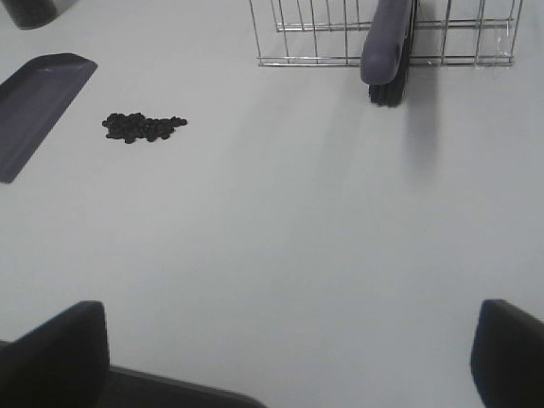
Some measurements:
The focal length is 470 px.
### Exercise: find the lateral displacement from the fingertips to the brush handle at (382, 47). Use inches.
3.0 inches right.

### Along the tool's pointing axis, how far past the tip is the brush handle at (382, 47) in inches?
10.7 inches.

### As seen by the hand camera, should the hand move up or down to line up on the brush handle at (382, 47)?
Up.

